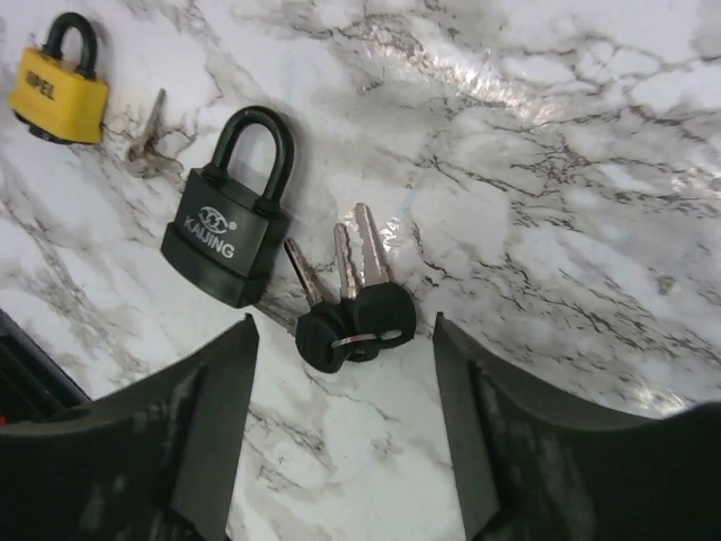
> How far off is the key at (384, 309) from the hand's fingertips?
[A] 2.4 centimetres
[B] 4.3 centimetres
B
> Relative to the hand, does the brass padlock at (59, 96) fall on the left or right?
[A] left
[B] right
A
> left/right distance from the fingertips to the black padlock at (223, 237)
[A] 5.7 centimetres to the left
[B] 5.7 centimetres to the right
A
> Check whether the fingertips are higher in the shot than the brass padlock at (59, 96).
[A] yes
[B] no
B
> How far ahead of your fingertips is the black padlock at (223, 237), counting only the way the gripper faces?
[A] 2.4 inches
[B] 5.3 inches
A
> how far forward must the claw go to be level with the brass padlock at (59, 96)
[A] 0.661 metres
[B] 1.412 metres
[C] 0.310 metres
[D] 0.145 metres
D
